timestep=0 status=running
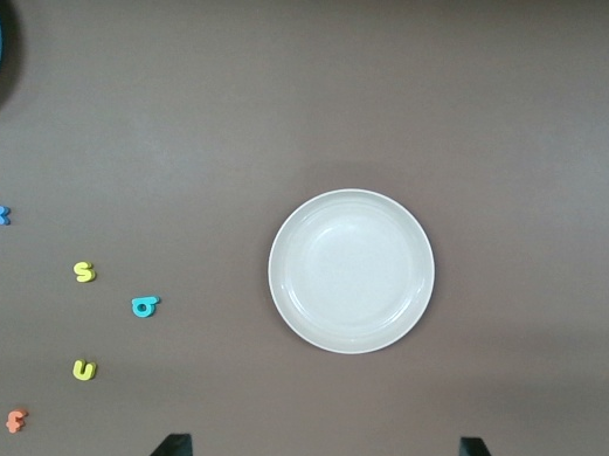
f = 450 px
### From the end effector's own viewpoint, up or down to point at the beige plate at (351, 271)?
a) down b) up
b)

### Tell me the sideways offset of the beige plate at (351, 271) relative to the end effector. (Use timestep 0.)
right: 4 millimeters

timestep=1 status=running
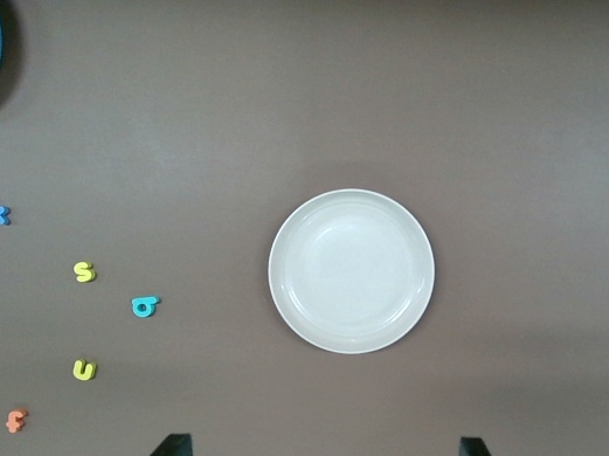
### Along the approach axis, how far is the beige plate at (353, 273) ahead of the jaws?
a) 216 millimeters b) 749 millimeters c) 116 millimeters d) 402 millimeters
d)

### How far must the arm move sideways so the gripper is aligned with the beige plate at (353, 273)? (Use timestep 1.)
right: 7 millimeters

